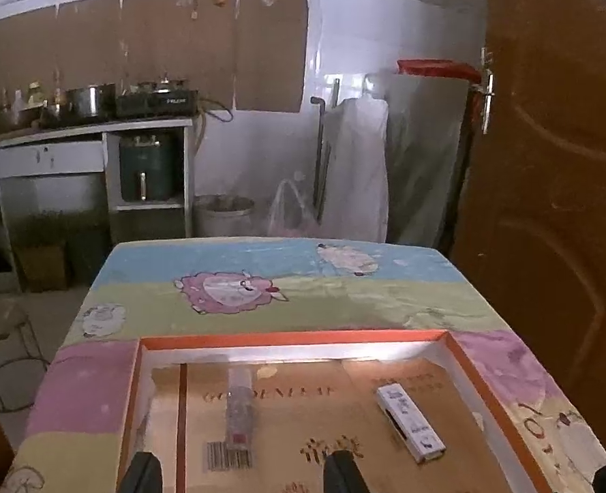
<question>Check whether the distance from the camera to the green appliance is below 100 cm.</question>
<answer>No</answer>
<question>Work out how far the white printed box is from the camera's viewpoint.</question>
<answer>30.2 cm</answer>
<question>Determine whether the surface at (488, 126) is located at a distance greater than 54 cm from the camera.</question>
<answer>Yes</answer>
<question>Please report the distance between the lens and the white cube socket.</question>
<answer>I don't see the white cube socket anywhere in the frame.</answer>
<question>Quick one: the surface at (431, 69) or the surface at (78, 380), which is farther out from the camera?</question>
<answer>The surface at (431, 69)</answer>
